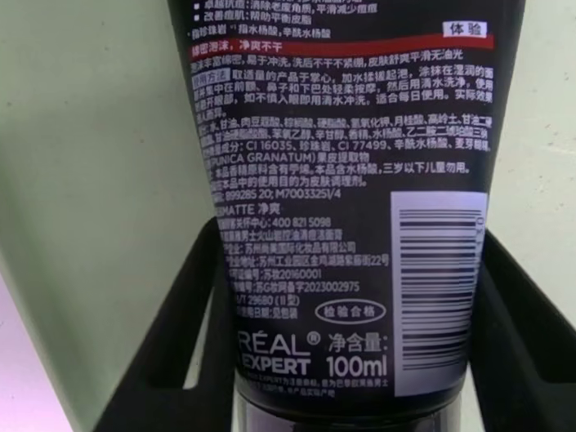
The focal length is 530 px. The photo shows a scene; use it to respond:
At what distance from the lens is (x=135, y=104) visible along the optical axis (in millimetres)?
128

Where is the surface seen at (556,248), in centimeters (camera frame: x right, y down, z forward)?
(6.6, 0.8, 12.7)

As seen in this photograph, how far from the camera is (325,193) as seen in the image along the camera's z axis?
0.100m

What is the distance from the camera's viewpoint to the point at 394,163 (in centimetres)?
9.8

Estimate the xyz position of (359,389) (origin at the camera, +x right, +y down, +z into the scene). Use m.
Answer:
(0.014, 0.034, 0.100)

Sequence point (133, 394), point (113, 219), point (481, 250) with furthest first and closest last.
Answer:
point (113, 219) > point (481, 250) > point (133, 394)

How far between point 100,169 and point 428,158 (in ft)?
0.264

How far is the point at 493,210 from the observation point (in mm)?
126

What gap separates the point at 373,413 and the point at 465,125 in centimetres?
5.8

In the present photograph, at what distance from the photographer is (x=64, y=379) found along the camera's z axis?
0.150 metres

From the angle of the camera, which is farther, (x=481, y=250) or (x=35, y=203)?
(x=35, y=203)

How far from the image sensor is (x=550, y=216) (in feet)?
0.411

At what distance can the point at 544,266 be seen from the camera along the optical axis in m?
0.128

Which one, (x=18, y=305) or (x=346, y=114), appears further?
(x=18, y=305)

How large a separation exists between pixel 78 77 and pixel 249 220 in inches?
2.32

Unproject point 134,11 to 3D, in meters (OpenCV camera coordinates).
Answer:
(-0.035, -0.046, 0.123)

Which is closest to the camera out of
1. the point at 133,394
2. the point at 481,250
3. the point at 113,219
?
the point at 133,394

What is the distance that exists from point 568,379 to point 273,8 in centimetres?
8.5

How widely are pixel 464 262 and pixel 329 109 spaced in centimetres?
3.9

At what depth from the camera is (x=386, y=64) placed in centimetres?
9.8

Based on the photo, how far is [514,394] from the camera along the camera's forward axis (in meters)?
0.087

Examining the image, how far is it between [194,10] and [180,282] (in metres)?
0.053
